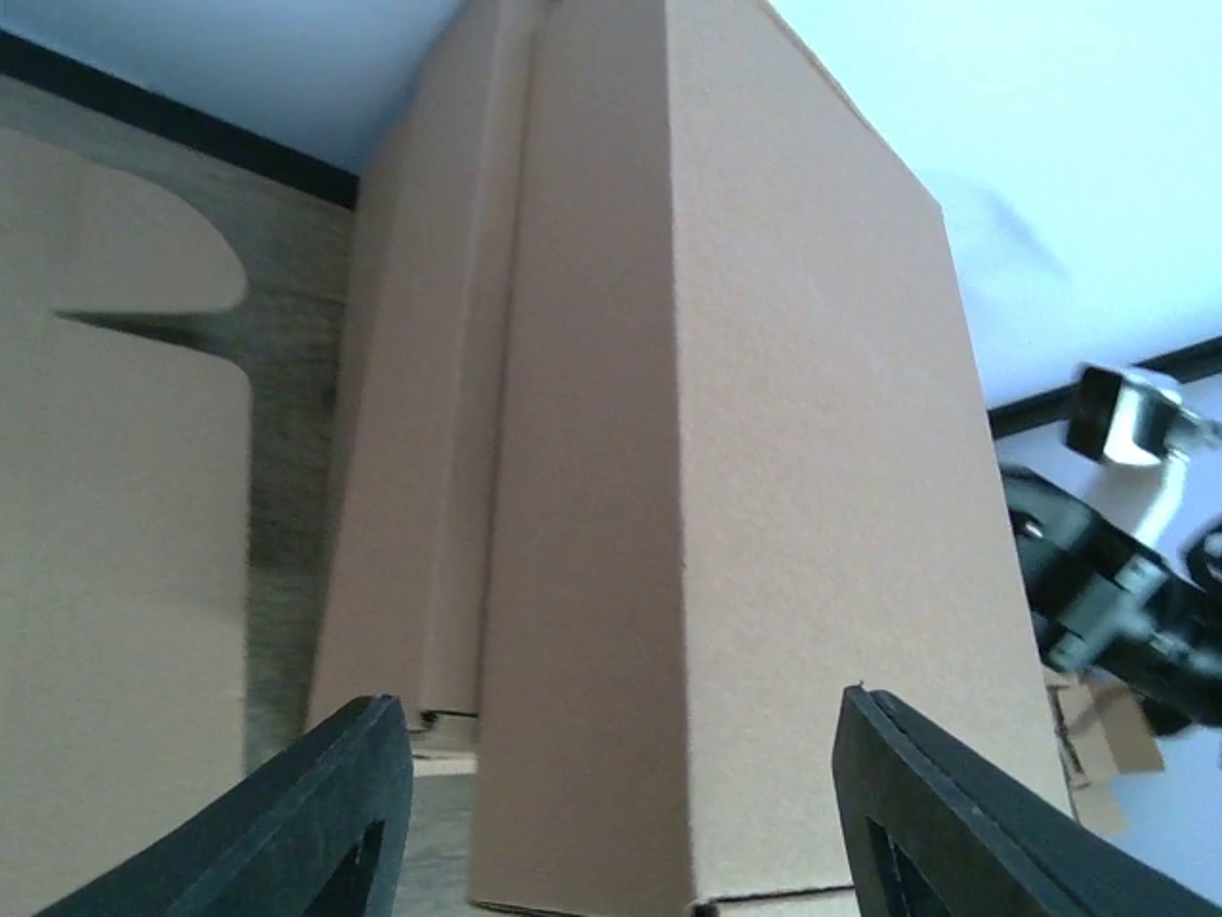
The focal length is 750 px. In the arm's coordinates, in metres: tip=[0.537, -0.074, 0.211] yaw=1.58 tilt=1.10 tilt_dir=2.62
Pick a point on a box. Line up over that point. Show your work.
Box: at (753, 524)
Going straight down, the gripper lands at: (183, 785)
Gap right in the image ≈ 0.047 m
Gap up in the image ≈ 0.045 m
Image right, in the arm's axes = (cos(yaw), sin(yaw)) = (cos(1.58), sin(1.58)) = (-0.009, 1.000)
Image up, in the arm's axes = (-sin(yaw), cos(yaw)) = (-1.000, -0.009)
Move = gap right · image right + gap up · image up = 0.047 · (-0.009, 1.000) + 0.045 · (-1.000, -0.009) = (-0.045, 0.047) m
Target = tip + move = (0.537, -0.074) + (-0.045, 0.047) = (0.492, -0.027) m
Distance to move = √((-0.045)² + 0.047²) = 0.065 m
Already lined up (within 0.02 m)? 0.065 ≥ 0.02, so no
